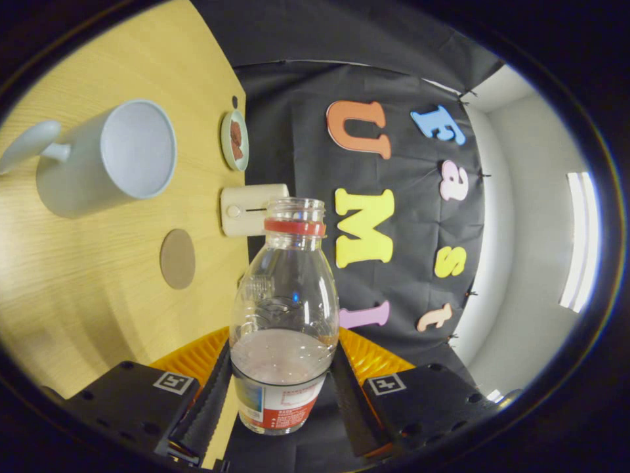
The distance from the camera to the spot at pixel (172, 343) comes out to 243mm.
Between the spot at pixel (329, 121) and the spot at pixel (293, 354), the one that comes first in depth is the spot at pixel (293, 354).
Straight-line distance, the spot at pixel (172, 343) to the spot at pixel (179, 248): 182mm.
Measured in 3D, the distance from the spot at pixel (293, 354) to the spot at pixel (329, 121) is 955mm.
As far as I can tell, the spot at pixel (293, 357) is 86mm from the camera.
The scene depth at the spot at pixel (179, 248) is 302mm.
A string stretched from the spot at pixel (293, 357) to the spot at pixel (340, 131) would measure 946mm.
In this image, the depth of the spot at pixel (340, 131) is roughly 820mm.
